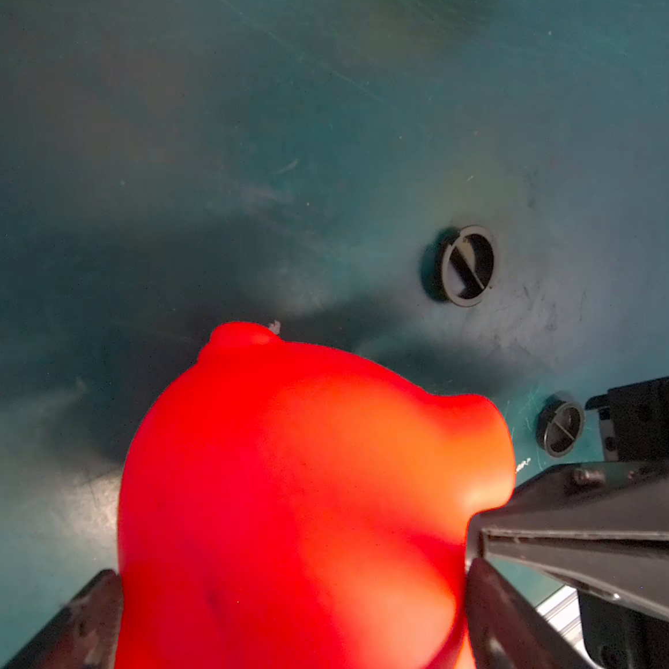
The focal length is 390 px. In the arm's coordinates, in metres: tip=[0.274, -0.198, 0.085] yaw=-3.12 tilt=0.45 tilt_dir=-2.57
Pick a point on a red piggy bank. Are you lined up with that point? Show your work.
Red piggy bank: at (309, 479)
Spot straight below the gripper: (290, 553)
Offset right in the picture ≈ 0.003 m
Offset up in the picture ≈ 0.021 m
Picture right, in the arm's axes = (cos(yaw), sin(yaw)) = (cos(-3.12), sin(-3.12)) = (-1.000, -0.022)
Picture up, in the arm's axes = (-sin(yaw), cos(yaw)) = (0.022, -1.000)
Move = offset right × picture right + offset up × picture up = 0.003 × (-1.000, -0.022) + 0.021 × (0.022, -1.000) = (-0.003, -0.021) m
New position = tip + move = (0.274, -0.198) + (-0.003, -0.021) = (0.271, -0.219) m
Length of the move = √((-0.003)² + (-0.021)²) = 0.021 m
Lined up (within 0.02 m)? 0.021 ≥ 0.02, so no
